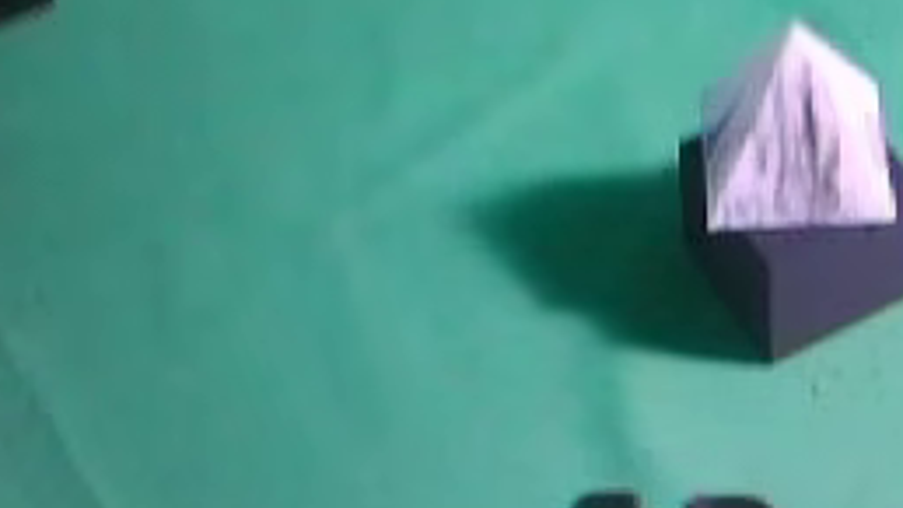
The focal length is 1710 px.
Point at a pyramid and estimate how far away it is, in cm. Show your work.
Pixel: (789, 131)
Edge pixels: (793, 26), (801, 225)
Span in pixels = sqrt((801 - 793)^2 + (225 - 26)^2) = 199 px
Physical span ≈ 6.3 cm
Depth = focal length * physical span / span in pixels = 1710 * 6.3 / 199 = 54.1 cm
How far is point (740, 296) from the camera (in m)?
0.581
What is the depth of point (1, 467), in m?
0.570
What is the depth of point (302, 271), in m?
0.617
